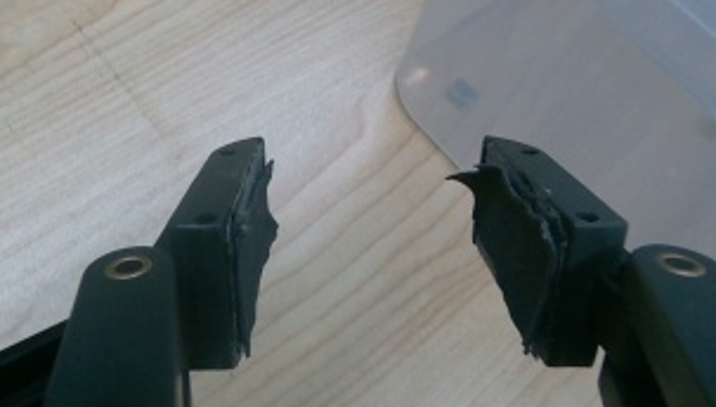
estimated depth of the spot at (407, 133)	20.0 cm.
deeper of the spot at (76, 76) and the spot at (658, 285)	The spot at (76, 76).
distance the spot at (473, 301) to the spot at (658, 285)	11.2 cm.
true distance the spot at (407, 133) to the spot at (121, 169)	10.5 cm.
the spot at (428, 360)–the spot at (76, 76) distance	16.0 cm.
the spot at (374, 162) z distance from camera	19.3 cm.
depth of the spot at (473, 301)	18.0 cm.
